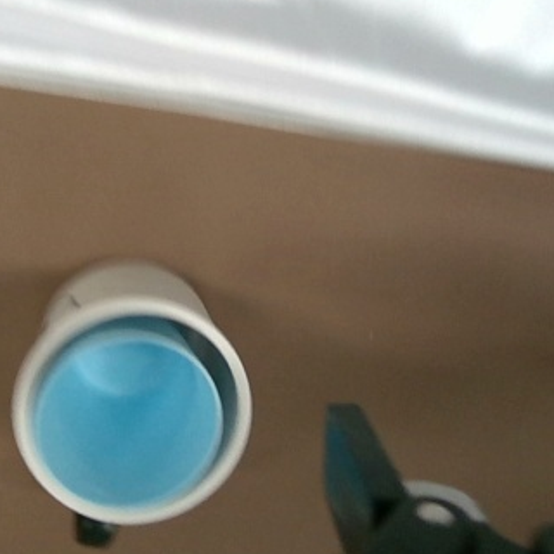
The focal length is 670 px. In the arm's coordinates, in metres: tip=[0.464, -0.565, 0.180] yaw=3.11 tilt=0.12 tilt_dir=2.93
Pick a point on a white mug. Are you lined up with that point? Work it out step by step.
White mug: at (123, 281)
Going straight down, the gripper lands at: (123, 311)
Error right in the image ~ 0.002 m
Error up in the image ~ 0.004 m
Image right, in the arm's axes = (cos(yaw), sin(yaw)) = (cos(3.11), sin(3.11)) = (-1.000, 0.032)
Image up, in the arm's axes = (-sin(yaw), cos(yaw)) = (-0.032, -1.000)
Move = error right * image right + error up * image up = 0.002 * (-1.000, 0.032) + 0.004 * (-0.032, -1.000) = (-0.002, -0.004) m
Target = tip + move = (0.464, -0.565) + (-0.002, -0.004) = (0.462, -0.569) m
Distance to move = sqrt((-0.002)**2 + (-0.004)**2) = 0.004 m
Lined up (within 0.02 m)? 0.004 < 0.02, so yes
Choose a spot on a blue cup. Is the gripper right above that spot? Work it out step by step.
Blue cup: at (127, 421)
Going straight down, the gripper lands at: (123, 311)
Error right in the image ~ 0.001 m
Error up in the image ~ -0.064 m
Image right, in the arm's axes = (cos(yaw), sin(yaw)) = (cos(3.11), sin(3.11)) = (-1.000, 0.032)
Image up, in the arm's axes = (-sin(yaw), cos(yaw)) = (-0.032, -1.000)
Move = error right * image right + error up * image up = 0.001 * (-1.000, 0.032) + (-0.064) * (-0.032, -1.000) = (0.001, 0.064) m
Target = tip + move = (0.464, -0.565) + (0.001, 0.064) = (0.465, -0.501) m
Distance to move = sqrt(0.001**2 + 0.064**2) = 0.064 m
Lined up (within 0.02 m)? 0.064 >= 0.02, so no
